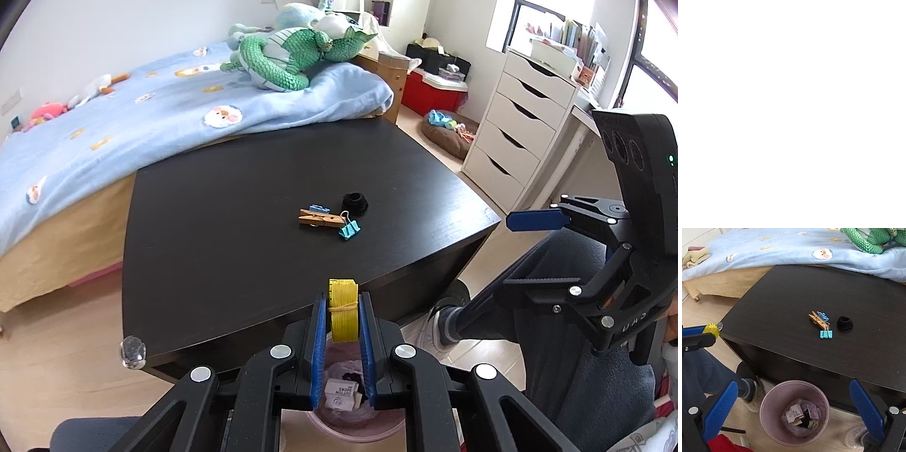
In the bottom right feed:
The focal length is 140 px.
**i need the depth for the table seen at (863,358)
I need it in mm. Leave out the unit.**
258

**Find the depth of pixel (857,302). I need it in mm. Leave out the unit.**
352

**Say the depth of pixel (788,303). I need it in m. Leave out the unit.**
0.395

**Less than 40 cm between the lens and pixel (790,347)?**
Yes

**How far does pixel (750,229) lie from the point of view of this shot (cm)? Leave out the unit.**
125.2

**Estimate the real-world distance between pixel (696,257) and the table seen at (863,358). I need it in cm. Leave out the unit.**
142.7

